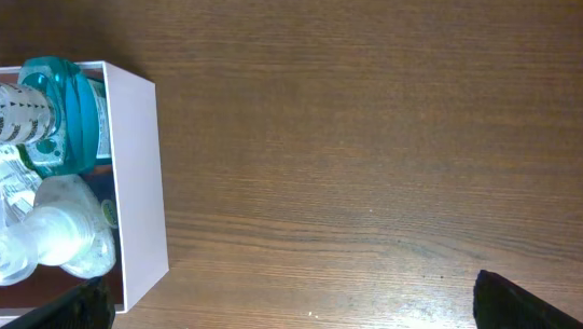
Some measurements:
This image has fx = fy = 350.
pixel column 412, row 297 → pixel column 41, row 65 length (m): 0.367
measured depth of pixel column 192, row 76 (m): 0.342
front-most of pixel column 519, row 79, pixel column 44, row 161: pixel column 44, row 161
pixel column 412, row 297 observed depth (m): 0.354
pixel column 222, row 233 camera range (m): 0.351
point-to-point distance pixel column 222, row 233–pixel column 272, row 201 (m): 0.060
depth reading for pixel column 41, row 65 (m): 0.210
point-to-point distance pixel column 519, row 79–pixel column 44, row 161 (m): 0.402
